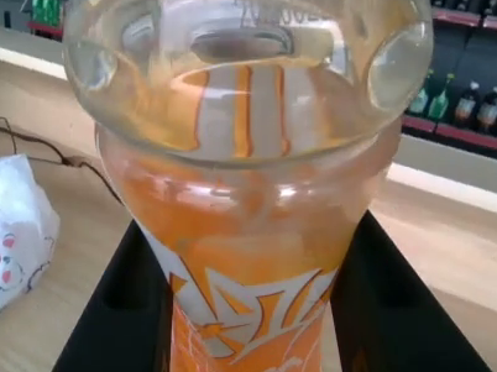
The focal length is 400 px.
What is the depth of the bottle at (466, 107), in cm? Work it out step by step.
Actual size ≈ 18.0 cm
Endpoints: (461, 127), (473, 82)
Size in the image = sqrt((473 - 461)^2 + (127 - 82)^2) = 47 px
Depth = focal length * actual size / size in the image = 400 * 18.0 / 47 = 153.2 cm
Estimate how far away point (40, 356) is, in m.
0.329
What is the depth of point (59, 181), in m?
0.606
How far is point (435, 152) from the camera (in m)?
0.461
